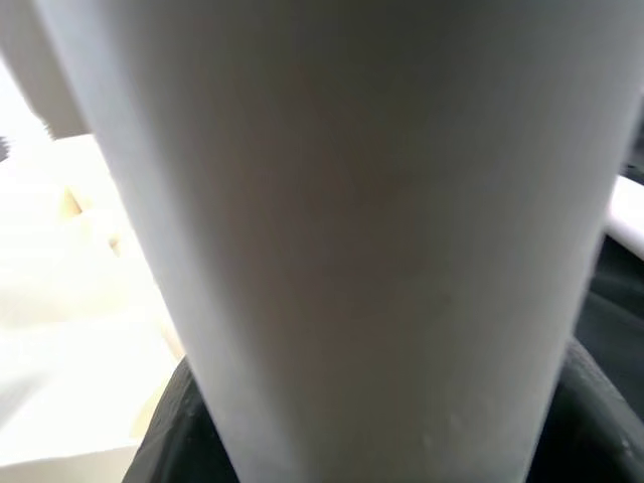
the point at (590,443) z-depth = 5.8 centimetres
camera-to-point at (383,325) distance = 5.2 centimetres
the point at (262,142) depth (from camera) = 4.3 centimetres
